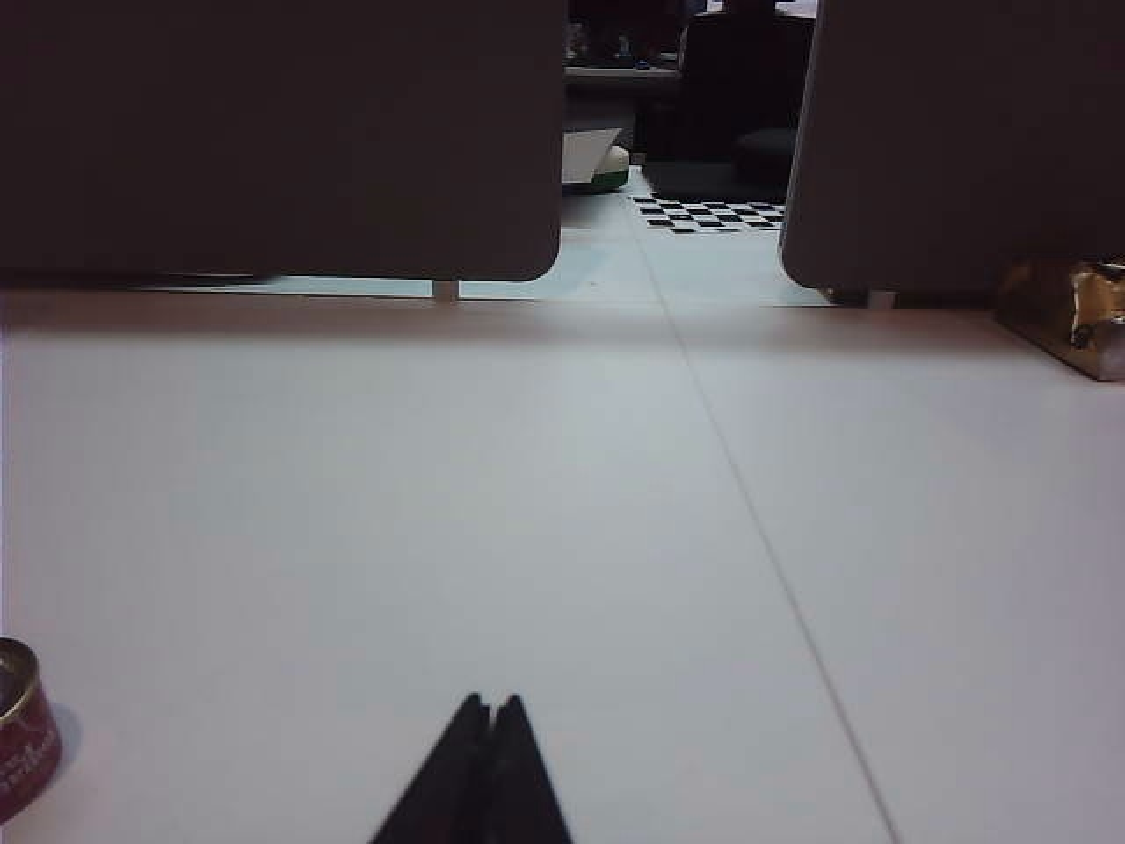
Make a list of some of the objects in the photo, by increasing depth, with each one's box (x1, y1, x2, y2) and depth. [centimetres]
1. dark red tin can: [0, 637, 62, 823], 26.1 cm
2. shiny gold package: [997, 258, 1125, 382], 63.8 cm
3. black and white checkerboard: [633, 195, 784, 234], 104.3 cm
4. black office chair: [645, 0, 812, 200], 263.0 cm

